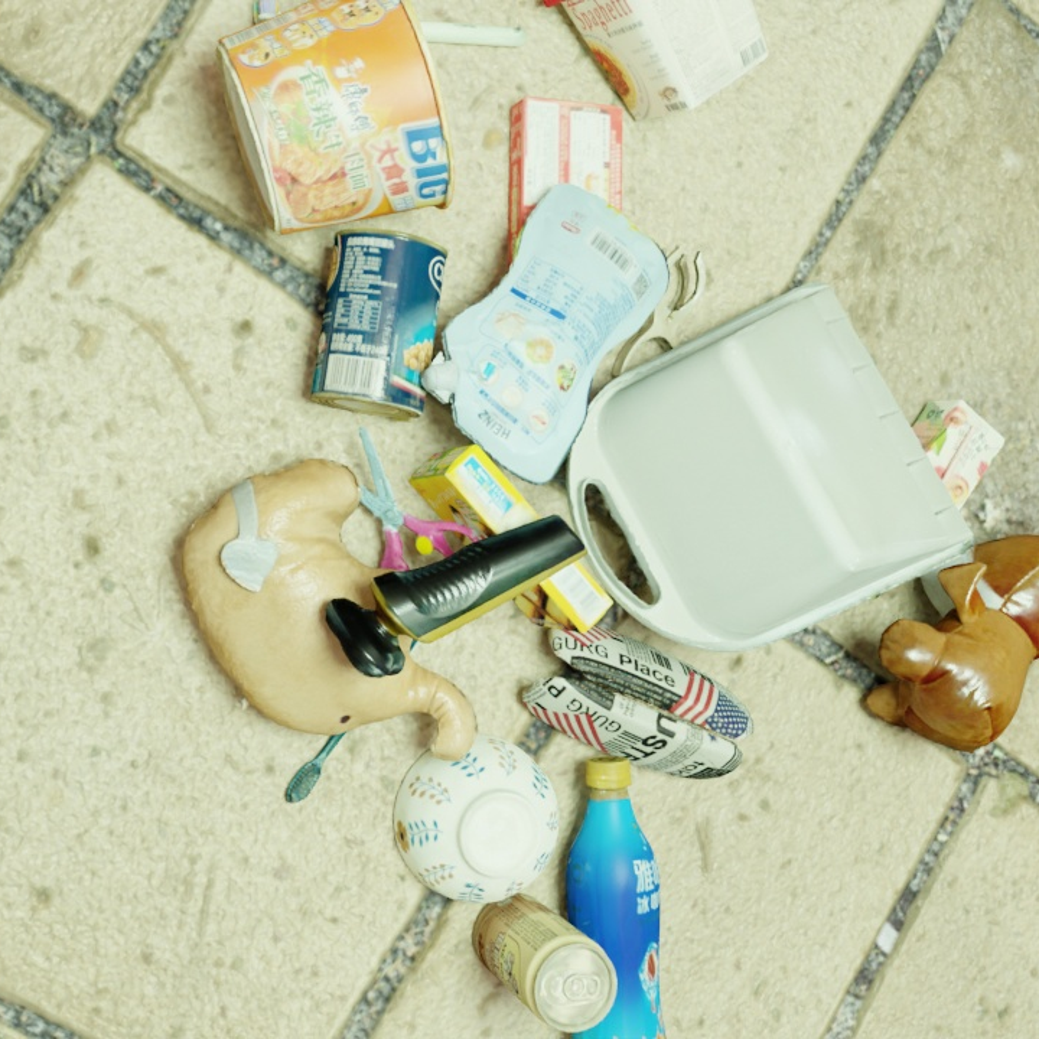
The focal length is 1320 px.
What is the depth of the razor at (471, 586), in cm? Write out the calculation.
Edge pixels: (344, 654), (560, 517)
Actual size across the line of sight ≈ 15.5 cm
Size in pixels = √((560 − 344)² + (654 − 517)²) = 256 px
Depth = focal length × actual size ÷ size in pixels = 1320 × 15.5 ÷ 256 = 79.9 cm
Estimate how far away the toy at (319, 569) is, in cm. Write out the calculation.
Edge pixels: (294, 462), (446, 760)
Actual size across the line of sight ≈ 21.4 cm
Size in pixels = √((446 − 294)² + (760 − 462)²) = 335 px
Depth = focal length × actual size ÷ size in pixels = 1320 × 21.4 ÷ 335 = 84.3 cm
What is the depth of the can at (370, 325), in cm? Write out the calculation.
Edge pixels: (392, 232), (363, 412)
Actual size across the line of sight ≈ 11.8 cm
Size in pixels = √((392 − 363)² + (412 − 232)²) = 182 px
Depth = focal length × actual size ÷ size in pixels = 1320 × 11.8 ÷ 182 = 85.6 cm
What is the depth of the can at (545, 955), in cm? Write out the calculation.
Edge pixels: (483, 907), (606, 1014)
Actual size across the line of sight ≈ 10.7 cm
Size in pixels = √((606 − 483)² + (1014 − 907)²) = 163 px
Depth = focal length × actual size ÷ size in pixels = 1320 × 10.7 ÷ 163 = 86.7 cm
